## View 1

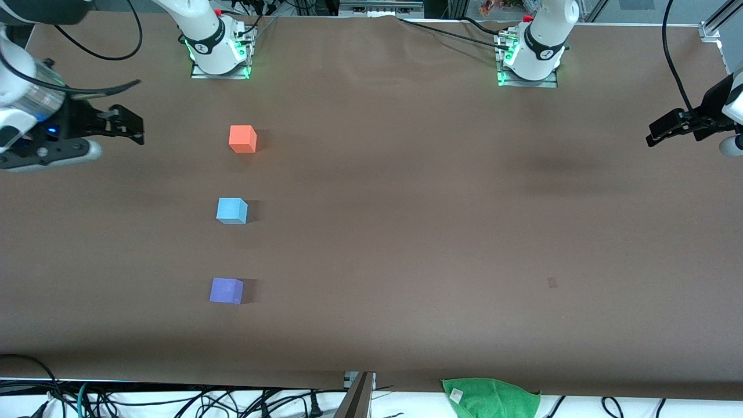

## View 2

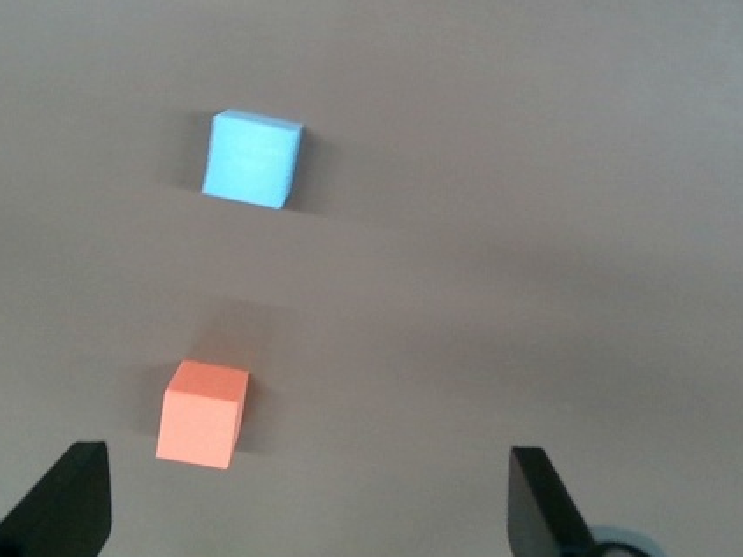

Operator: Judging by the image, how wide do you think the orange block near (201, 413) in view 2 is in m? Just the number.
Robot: 0.066
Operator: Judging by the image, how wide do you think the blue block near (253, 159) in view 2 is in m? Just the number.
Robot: 0.066
